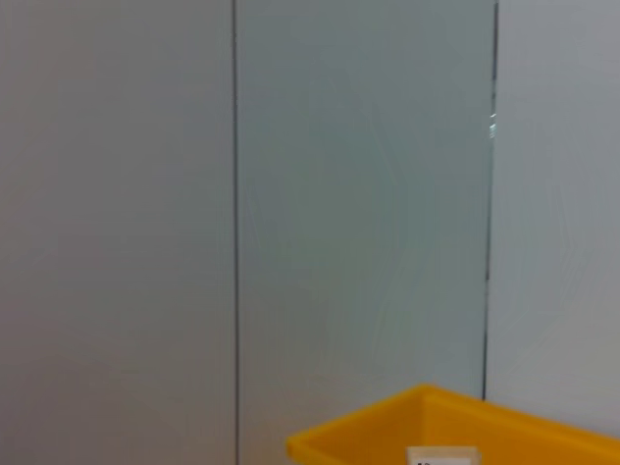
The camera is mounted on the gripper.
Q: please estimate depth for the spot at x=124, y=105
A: 30.8 centimetres
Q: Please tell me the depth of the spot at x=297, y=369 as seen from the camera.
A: 43.0 centimetres
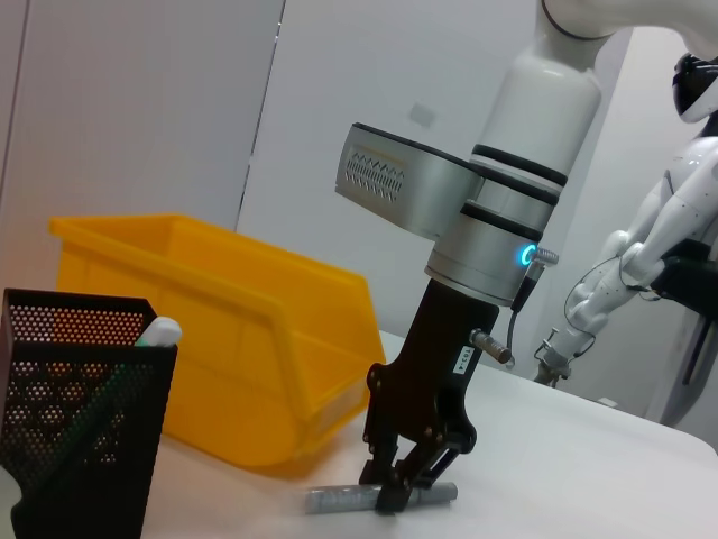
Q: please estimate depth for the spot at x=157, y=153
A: 66.4 centimetres
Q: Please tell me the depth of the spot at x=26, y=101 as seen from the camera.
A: 48.5 centimetres
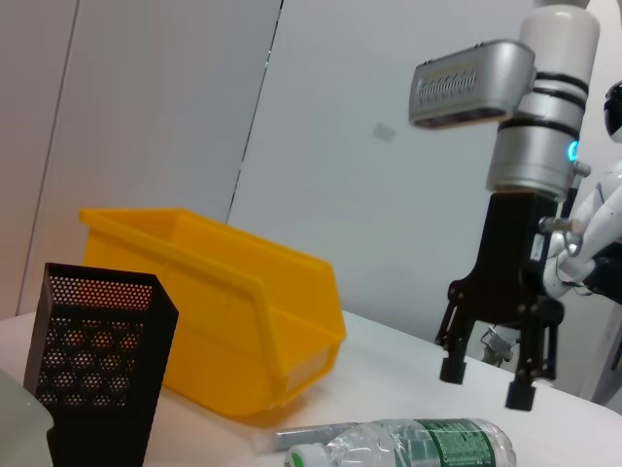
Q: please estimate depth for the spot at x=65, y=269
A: 39.6 centimetres
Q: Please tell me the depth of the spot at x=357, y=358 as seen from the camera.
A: 68.2 centimetres
